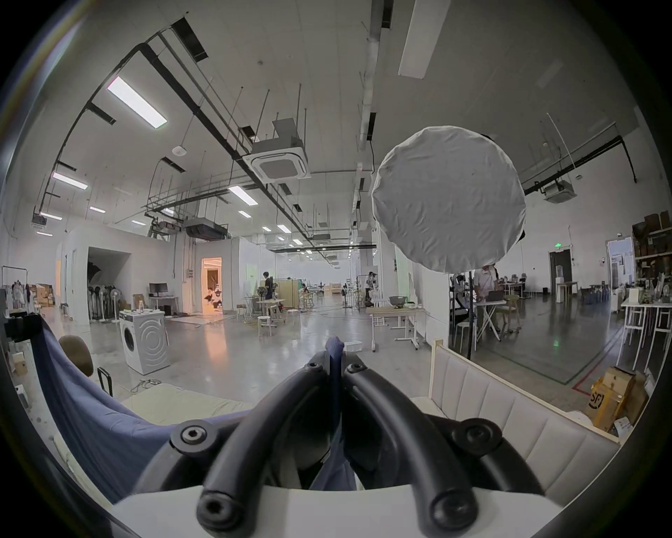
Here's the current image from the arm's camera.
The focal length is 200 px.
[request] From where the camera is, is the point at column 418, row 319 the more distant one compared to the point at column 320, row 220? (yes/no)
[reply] No.
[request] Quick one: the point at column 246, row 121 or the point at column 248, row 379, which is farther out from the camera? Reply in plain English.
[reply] It would be the point at column 246, row 121.
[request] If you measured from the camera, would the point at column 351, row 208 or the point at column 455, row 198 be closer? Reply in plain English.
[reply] The point at column 455, row 198, by the look of it.
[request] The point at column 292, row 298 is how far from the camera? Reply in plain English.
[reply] Somewhere near 6.73 meters.
